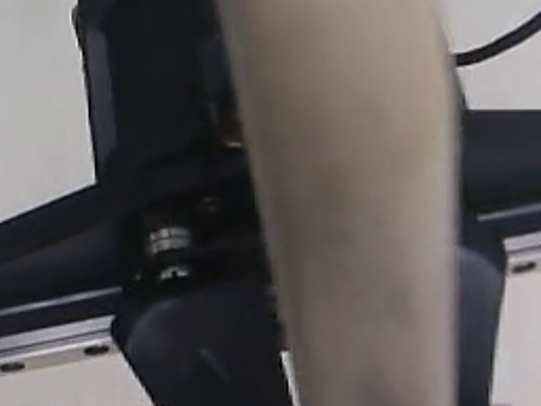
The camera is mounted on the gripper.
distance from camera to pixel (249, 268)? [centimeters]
13.3 centimeters
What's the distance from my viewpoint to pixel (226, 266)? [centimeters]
13.3 centimeters
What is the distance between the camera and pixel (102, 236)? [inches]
5.6 inches
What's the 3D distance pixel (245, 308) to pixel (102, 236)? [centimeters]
2.4 centimeters
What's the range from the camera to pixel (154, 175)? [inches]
5.6 inches
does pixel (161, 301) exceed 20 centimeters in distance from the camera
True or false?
false
